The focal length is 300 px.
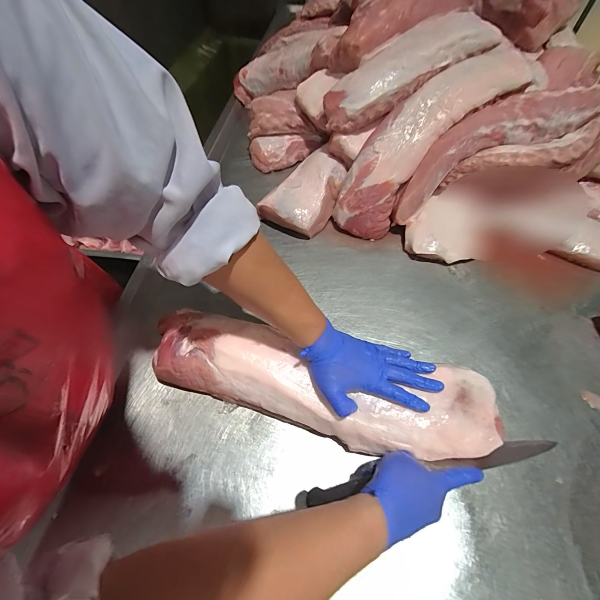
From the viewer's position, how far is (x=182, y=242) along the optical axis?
0.942 feet

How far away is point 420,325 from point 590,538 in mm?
333

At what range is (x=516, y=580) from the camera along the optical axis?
1.146ft

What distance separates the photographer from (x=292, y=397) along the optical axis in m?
0.41

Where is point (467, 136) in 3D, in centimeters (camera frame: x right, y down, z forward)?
(31.6, -30.9, 57.1)

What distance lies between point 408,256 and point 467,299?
0.455 feet

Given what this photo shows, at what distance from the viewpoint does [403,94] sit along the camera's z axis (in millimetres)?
594

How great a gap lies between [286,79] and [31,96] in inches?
29.68

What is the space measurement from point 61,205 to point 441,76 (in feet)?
2.31

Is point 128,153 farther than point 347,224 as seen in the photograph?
No

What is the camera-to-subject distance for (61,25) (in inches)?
7.46

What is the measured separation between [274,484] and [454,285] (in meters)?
0.47

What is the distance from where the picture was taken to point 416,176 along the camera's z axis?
60.9cm

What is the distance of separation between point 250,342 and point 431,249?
40.6 cm

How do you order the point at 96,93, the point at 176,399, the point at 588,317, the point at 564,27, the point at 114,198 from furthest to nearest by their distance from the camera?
the point at 564,27, the point at 588,317, the point at 176,399, the point at 114,198, the point at 96,93

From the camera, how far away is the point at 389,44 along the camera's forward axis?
604 mm

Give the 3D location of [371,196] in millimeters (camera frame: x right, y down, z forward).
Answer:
(144, -210, 608)

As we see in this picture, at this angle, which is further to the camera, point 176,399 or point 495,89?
point 495,89

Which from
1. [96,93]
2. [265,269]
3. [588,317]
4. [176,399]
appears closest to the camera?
[96,93]

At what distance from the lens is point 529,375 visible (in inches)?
19.37

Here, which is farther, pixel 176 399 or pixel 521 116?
pixel 521 116

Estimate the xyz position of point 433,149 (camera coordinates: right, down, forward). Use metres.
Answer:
(0.264, -0.298, 0.597)

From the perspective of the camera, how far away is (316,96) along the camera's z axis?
68.5 centimetres
